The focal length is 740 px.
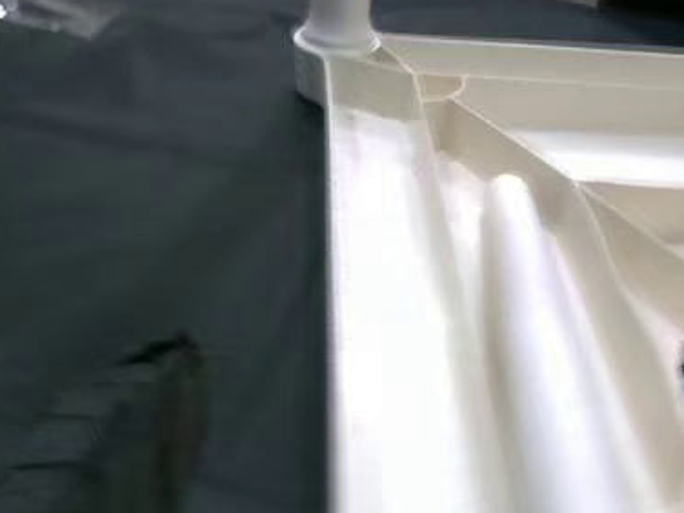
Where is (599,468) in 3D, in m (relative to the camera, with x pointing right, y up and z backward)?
(0.087, -0.071, -0.241)

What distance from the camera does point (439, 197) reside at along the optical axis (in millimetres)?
359

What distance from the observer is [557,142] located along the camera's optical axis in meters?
0.44

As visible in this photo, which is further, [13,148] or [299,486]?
[13,148]

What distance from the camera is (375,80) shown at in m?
0.45

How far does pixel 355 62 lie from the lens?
46.0 cm

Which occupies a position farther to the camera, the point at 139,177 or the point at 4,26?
the point at 4,26

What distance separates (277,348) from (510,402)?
108 mm

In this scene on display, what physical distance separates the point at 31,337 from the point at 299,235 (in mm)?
136

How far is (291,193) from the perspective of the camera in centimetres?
41.4

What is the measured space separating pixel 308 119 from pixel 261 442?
0.841 feet

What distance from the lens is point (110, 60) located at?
51.8cm

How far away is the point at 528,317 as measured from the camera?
29.8 cm

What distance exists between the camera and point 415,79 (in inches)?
17.67

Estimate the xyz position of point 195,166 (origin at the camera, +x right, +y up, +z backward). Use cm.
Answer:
(-8.3, 5.1, -42.8)

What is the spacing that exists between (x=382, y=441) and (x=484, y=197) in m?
0.17

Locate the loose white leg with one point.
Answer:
(564, 352)

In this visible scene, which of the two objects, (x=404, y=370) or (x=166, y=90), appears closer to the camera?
(x=404, y=370)
